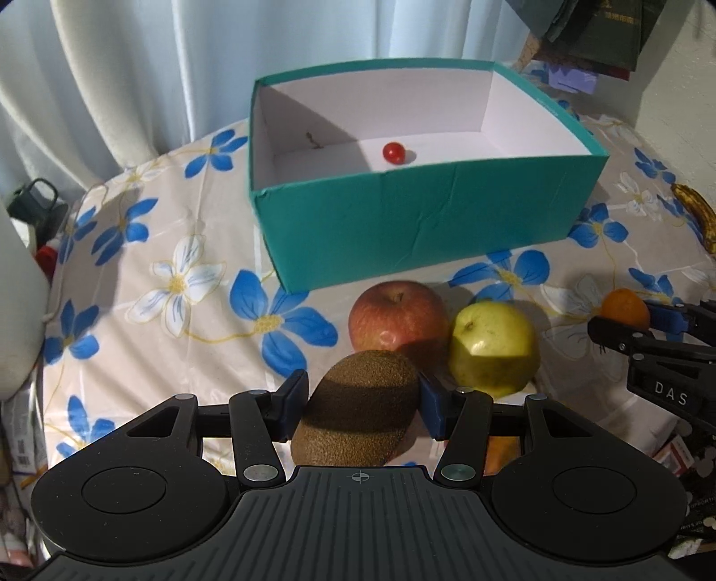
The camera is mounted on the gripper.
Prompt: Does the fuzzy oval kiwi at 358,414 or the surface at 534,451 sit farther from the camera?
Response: fuzzy oval kiwi at 358,414

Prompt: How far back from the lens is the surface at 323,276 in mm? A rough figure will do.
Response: 257

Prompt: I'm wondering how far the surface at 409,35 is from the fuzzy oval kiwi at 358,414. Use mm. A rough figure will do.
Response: 585

